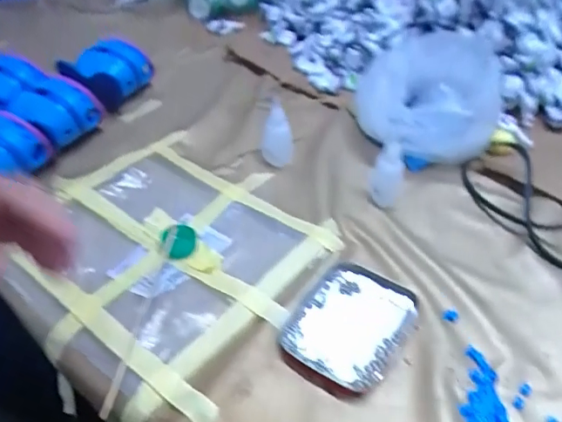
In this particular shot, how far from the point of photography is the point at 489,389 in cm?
35.9

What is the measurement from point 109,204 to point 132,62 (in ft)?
0.716

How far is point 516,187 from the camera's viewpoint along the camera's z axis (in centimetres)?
51.8

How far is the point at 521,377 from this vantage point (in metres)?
0.365

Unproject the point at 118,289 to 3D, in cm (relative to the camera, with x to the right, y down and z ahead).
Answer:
(-13.5, 6.4, 41.3)

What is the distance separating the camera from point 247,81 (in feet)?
2.323

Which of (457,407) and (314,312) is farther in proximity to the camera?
(314,312)

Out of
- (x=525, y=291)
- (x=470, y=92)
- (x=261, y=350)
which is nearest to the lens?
(x=261, y=350)

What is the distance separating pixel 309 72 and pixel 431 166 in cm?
26.1

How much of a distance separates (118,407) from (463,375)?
24.6 cm

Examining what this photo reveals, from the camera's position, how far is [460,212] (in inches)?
19.85

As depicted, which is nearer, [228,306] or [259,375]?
[259,375]

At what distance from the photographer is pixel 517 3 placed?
25.97 inches

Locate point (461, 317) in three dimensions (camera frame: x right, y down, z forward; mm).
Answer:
(145, 86, 403)

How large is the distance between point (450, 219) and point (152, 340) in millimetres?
304

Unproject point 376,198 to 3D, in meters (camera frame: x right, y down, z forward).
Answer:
(0.100, -0.013, 0.522)

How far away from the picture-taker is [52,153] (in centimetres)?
52.7

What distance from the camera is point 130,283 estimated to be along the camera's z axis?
41.8cm

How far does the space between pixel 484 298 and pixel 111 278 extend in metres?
0.312

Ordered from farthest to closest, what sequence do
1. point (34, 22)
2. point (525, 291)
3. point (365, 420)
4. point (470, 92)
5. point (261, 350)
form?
point (34, 22) > point (470, 92) > point (525, 291) > point (261, 350) > point (365, 420)

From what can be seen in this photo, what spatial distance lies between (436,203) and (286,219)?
6.46 inches

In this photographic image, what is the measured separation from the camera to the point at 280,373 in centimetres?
36.1
